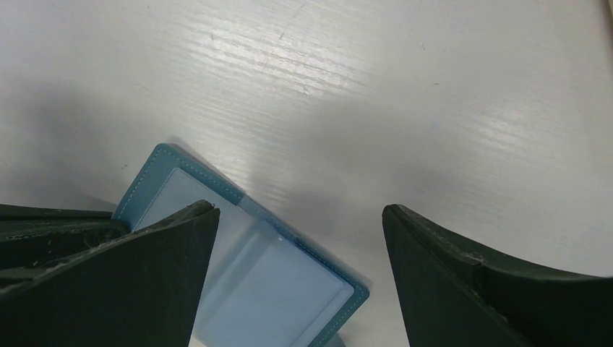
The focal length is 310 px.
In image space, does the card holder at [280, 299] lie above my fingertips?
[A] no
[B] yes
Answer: A
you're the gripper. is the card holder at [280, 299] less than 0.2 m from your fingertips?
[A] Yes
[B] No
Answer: A
